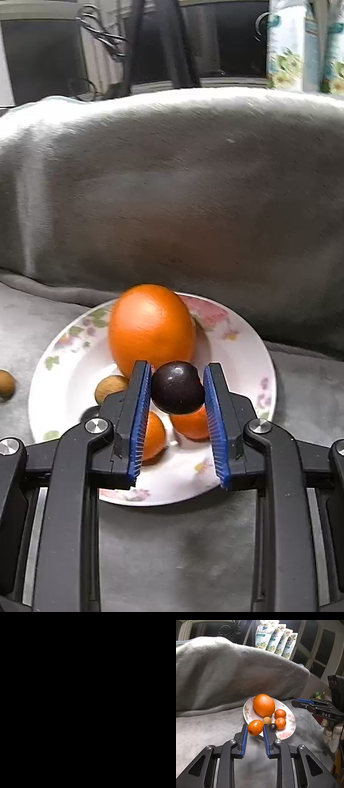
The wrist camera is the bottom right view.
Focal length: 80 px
### The dark plum at (272, 727) closer than 11 centimetres to the lens? Write 1 for yes and 0 for no.
0

### Compared with the grey blanket at (218, 674), is point (253, 639) closer to the camera? Write 1 for yes and 0 for no.
0

### Is the flowered plate at (288, 731) located more distant from the camera compared to the small orange fruit at (255, 727)? Write 1 for yes and 0 for no.
1

### Is it more than 40 centimetres from the camera to the brown fruit at (266, 720)? Write 1 for yes and 0 for no.
0

### Along the optical axis, what's the offset from point (254, 731) to point (278, 661), in cm? Number only.
11.1

### Please determine how far apart the small orange fruit at (255, 727) and the grey blanket at (218, 674) are. In cm, please. Number only.
14.7

### I'd like the distance from the camera to point (312, 651). In cm, please. Number only.
122.4

